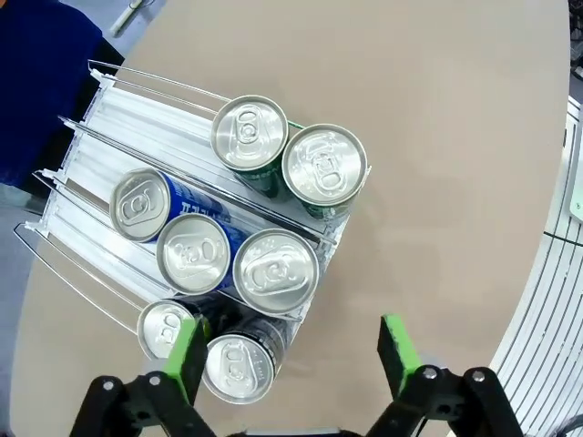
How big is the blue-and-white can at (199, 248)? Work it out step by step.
Real size ≈ 5.1 cm
Edge pixels: (186, 293), (209, 217)
Size in pixels = √((209 − 186)² + (293 − 217)²) = 79 px
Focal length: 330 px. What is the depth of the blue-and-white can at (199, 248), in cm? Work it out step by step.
Depth = focal length × real size ÷ size in pixels = 330 × 5.1 ÷ 79 = 21.3 cm
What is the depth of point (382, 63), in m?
0.347
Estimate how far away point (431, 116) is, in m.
0.336
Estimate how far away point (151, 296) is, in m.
0.341
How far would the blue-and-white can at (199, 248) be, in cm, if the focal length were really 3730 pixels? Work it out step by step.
Depth = focal length × real size ÷ size in pixels = 3730 × 5.1 ÷ 79 = 240.8 cm
